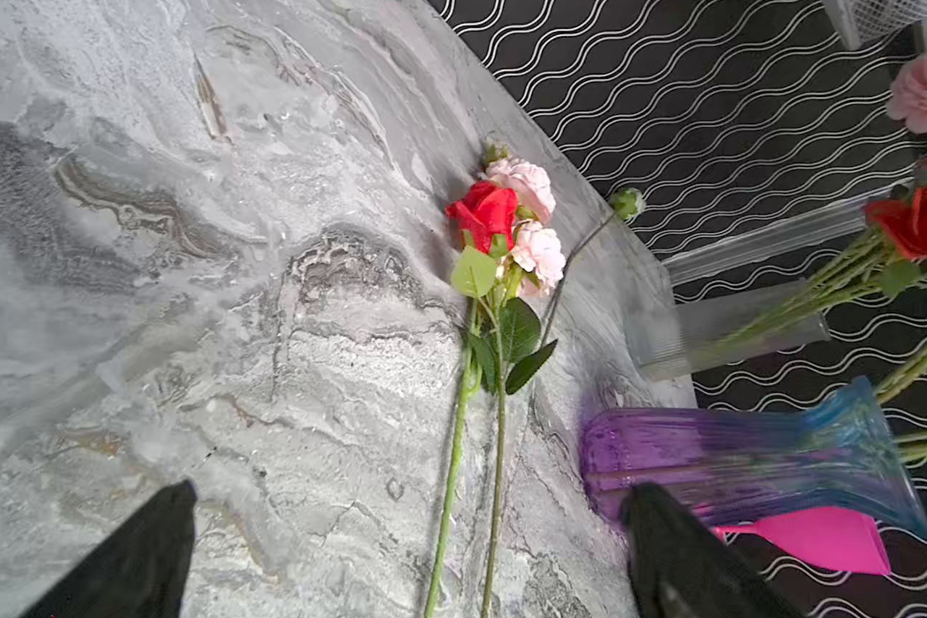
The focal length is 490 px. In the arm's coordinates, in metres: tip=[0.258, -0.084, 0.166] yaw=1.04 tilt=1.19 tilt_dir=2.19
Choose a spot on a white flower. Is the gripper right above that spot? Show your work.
White flower: at (514, 173)
Where the gripper would land: (118, 546)
Error right in the image ≈ 0.236 m
Error up in the image ≈ 0.276 m
Image right, in the arm's axes = (cos(yaw), sin(yaw)) = (cos(1.04), sin(1.04)) = (0.506, 0.862)
Image up, in the arm's axes = (-sin(yaw), cos(yaw)) = (-0.862, 0.506)
Move = error right · image right + error up · image up = 0.236 · (0.506, 0.862) + 0.276 · (-0.862, 0.506) = (-0.118, 0.343) m
Target = tip + move = (0.258, -0.084) + (-0.118, 0.343) = (0.140, 0.259) m
Distance to move = √((-0.118)² + 0.343²) = 0.363 m
Lined up (within 0.02 m)? 0.363 ≥ 0.02, so no
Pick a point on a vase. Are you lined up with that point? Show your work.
Vase: at (740, 465)
Where the gripper would land: (118, 546)
Error right in the image ≈ 0.401 m
Error up in the image ≈ 0.053 m
Image right, in the arm's axes = (cos(yaw), sin(yaw)) = (cos(1.04), sin(1.04)) = (0.506, 0.862)
Image up, in the arm's axes = (-sin(yaw), cos(yaw)) = (-0.862, 0.506)
Move = error right · image right + error up · image up = 0.401 · (0.506, 0.862) + 0.053 · (-0.862, 0.506) = (0.157, 0.372) m
Target = tip + move = (0.258, -0.084) + (0.157, 0.372) = (0.415, 0.288) m
Distance to move = √(0.157² + 0.372²) = 0.404 m
Lined up (within 0.02 m)? 0.404 ≥ 0.02, so no
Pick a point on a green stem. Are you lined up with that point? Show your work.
Green stem: at (465, 372)
Where the gripper would land: (118, 546)
Error right in the image ≈ 0.209 m
Error up in the image ≈ 0.109 m
Image right, in the arm's axes = (cos(yaw), sin(yaw)) = (cos(1.04), sin(1.04)) = (0.506, 0.862)
Image up, in the arm's axes = (-sin(yaw), cos(yaw)) = (-0.862, 0.506)
Move = error right · image right + error up · image up = 0.209 · (0.506, 0.862) + 0.109 · (-0.862, 0.506) = (0.012, 0.235) m
Target = tip + move = (0.258, -0.084) + (0.012, 0.235) = (0.270, 0.151) m
Distance to move = √(0.012² + 0.235²) = 0.235 m
Lined up (within 0.02 m)? 0.235 ≥ 0.02, so no
